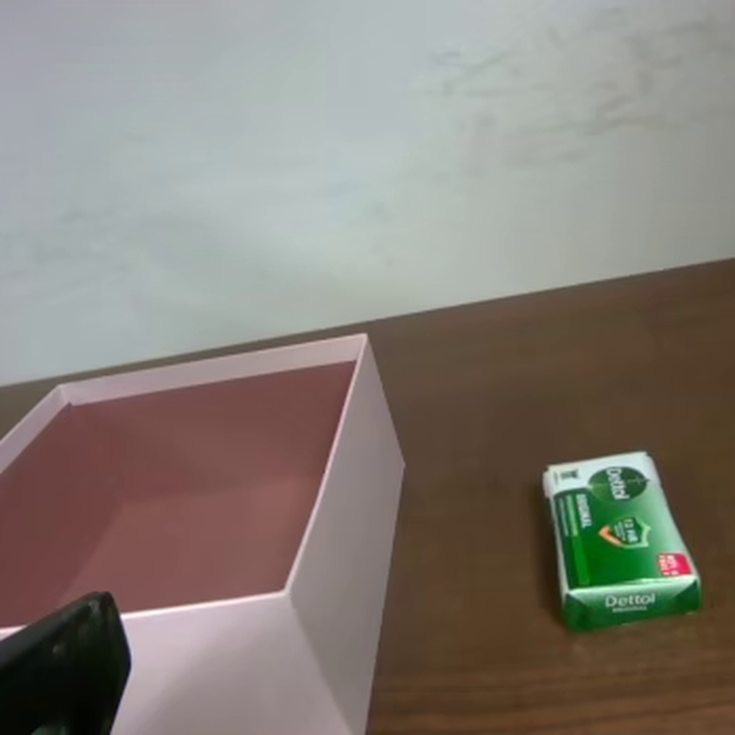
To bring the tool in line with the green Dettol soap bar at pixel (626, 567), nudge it right.
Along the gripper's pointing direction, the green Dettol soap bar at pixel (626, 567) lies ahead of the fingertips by 15.8 cm.
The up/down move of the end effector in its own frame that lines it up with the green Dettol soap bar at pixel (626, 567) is 12.1 cm down.
